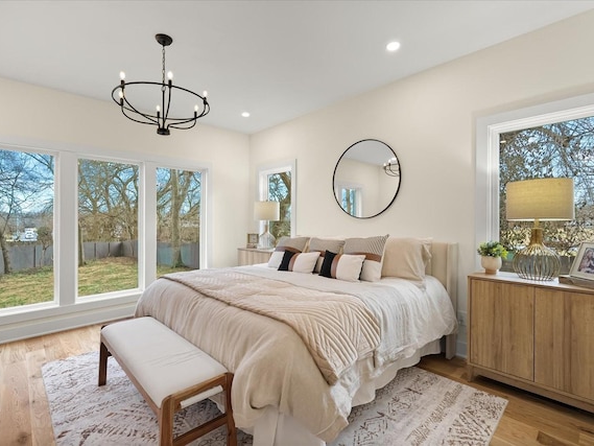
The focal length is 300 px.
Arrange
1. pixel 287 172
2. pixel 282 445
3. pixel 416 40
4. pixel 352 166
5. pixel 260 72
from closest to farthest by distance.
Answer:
1. pixel 282 445
2. pixel 416 40
3. pixel 260 72
4. pixel 352 166
5. pixel 287 172

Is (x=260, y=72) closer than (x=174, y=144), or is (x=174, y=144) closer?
(x=260, y=72)

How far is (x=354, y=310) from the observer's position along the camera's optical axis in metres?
1.88

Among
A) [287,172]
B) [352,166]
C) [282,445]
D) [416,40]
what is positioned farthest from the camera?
[287,172]

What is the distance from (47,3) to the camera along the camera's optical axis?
2.12 meters

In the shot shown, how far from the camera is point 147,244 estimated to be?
4.23 m

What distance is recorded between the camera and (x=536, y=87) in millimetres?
2478

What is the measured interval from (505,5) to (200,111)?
137 inches

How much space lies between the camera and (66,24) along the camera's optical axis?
2346 millimetres

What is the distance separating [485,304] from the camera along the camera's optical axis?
2326 millimetres

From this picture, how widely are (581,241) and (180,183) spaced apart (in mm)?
4681

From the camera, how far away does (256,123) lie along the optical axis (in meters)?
4.74

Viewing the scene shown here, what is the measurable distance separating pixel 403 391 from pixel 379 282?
0.82 metres

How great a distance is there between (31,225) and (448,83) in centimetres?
483

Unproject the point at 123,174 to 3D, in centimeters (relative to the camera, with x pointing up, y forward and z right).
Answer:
(66, 412, -240)

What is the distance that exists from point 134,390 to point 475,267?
119 inches

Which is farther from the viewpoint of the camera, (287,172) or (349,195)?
(287,172)

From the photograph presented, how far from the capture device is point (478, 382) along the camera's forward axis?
7.80 feet

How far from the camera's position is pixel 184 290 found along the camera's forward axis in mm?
2368

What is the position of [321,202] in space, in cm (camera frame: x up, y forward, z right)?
(29, 417, 33)

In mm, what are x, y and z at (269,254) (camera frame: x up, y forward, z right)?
(-449, 4312, -393)

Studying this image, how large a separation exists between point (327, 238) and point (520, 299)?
1.85 meters

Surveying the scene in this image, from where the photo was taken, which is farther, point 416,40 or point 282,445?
point 416,40
